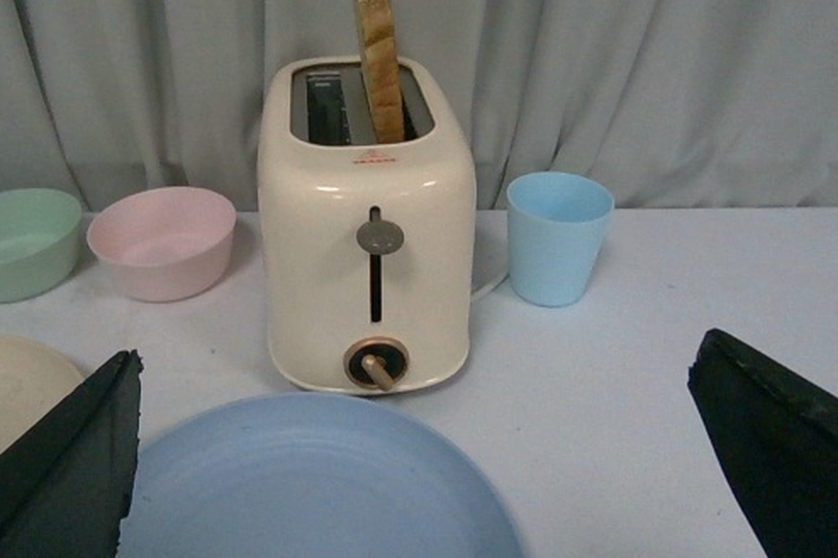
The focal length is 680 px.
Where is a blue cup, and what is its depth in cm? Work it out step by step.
Pixel: (543, 229)
Opposite edges: (560, 173), (560, 306)
Size in pixels = 306 - 173 = 133 px
Real size ~ 10.2 cm
Depth = focal length * real size / size in pixels = 680 * 10.2 / 133 = 52.2 cm
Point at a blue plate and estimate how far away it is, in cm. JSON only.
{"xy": [290, 496], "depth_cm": 36.9}
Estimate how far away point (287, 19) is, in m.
0.525
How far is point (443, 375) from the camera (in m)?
0.427
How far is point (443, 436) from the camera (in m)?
0.374
